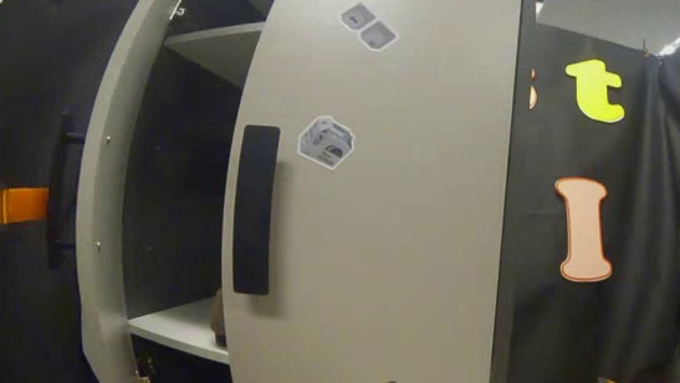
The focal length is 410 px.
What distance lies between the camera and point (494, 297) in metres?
0.322

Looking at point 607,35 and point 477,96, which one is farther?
point 607,35

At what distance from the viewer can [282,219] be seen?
12.04 inches

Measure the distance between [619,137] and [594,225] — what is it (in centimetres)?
30.6

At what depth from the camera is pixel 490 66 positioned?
13.16 inches

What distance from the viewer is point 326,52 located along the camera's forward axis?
31.5 cm

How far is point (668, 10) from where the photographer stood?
3.192ft

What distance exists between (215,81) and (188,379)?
56.0cm

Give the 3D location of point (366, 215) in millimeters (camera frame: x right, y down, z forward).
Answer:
(20, 21, 315)

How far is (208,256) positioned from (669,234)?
3.559 ft

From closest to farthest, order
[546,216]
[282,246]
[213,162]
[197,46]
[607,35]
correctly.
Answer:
[282,246]
[197,46]
[213,162]
[546,216]
[607,35]

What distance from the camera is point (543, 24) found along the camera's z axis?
3.303 feet

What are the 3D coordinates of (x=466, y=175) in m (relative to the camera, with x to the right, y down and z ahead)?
(0.107, -0.016, 0.326)

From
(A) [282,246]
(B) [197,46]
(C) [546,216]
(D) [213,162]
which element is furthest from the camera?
(C) [546,216]

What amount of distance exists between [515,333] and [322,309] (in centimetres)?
70.4

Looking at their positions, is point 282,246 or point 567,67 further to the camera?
point 567,67

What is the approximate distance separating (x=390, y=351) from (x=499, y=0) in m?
0.390

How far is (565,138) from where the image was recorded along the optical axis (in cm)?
89.4

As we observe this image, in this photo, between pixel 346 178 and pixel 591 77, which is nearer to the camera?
pixel 346 178

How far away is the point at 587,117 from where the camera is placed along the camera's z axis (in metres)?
0.902

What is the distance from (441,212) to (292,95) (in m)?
0.164

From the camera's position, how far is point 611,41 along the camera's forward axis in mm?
973

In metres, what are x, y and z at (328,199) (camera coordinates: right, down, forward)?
(-0.009, 0.007, 0.311)
